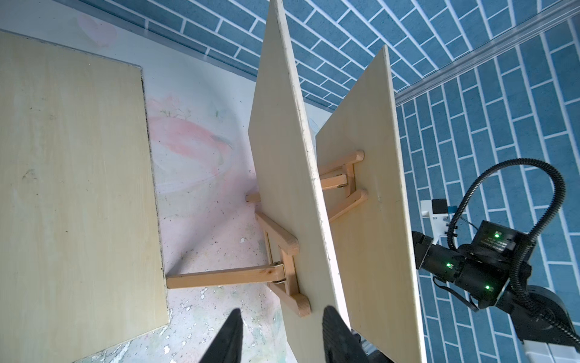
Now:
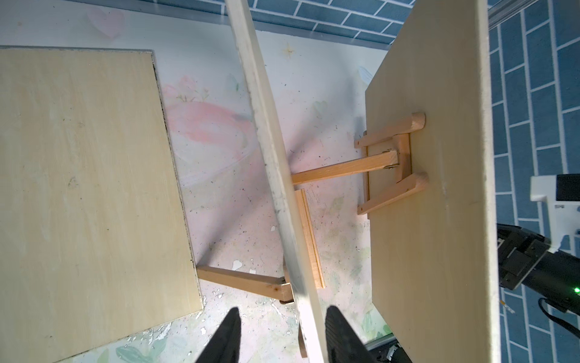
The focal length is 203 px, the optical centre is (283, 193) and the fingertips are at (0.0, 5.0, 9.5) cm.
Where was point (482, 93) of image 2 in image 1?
[396, 139]
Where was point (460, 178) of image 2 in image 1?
[388, 188]
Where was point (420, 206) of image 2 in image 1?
[363, 212]
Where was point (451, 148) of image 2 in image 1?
[381, 170]
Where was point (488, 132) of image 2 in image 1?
[400, 160]
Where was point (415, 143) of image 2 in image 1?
[357, 170]
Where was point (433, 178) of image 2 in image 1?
[371, 192]
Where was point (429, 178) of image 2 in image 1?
[368, 192]
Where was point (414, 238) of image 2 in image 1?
[360, 236]
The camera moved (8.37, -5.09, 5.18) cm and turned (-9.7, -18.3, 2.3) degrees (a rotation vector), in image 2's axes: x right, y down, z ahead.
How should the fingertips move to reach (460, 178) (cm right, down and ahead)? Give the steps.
Same point in image 1: (388, 188)
Lens distortion: small
Without the rotation = (388, 188) rotated by (9.7, 18.3, -2.3) degrees = (494, 139)
Shift in y = 139 - 178 = -39 px
Pixels from centre = 139 - 193 = -54 px
Depth = (focal length × move down - pixels from centre × move ahead) / shift = (203 × (-5.09) - (-54) × 5.18) / (-39) = (-1033.27 - (-279.72)) / (-39) = -753.55 / (-39) = 19.3 cm
Right of the camera = (x - centre x) × depth / focal length = (460 - 283) × 19.3 / 203 = 16.8 cm
Down from the camera = (y - centre y) × depth / focal length = (178 - 193) × 19.3 / 203 = -1.4 cm
Offset = (right, down, depth) - fingertips = (16.8, -1.4, 19.3) - (0.0, 5.0, 9.5) = (16.8, -6.4, 9.8) cm
If I closed now, would that point be between the fingertips? no
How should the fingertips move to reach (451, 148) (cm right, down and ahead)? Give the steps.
Same point in image 1: (381, 170)
Lens distortion: small
Without the rotation = (381, 170) rotated by (9.7, 18.3, -2.3) degrees = (485, 116)
Shift in x = 485 - 451 = 34 px
Pixels from centre = 485 - 283 = 202 px
Depth = (focal length × move right - pixels from centre × move ahead) / shift = (203 × 8.37 - 202 × 5.18) / 34 = (1699.11 - 1046.36) / 34 = 652.75 / 34 = 19.2 cm
Right of the camera ≈ 16.0 cm
Down from the camera ≈ -4.1 cm
Offset = (right, down, depth) - fingertips = (16.0, -4.1, 19.2) - (0.0, 5.0, 9.5) = (16.0, -9.1, 9.7) cm
If I closed now, would that point be between the fingertips? no
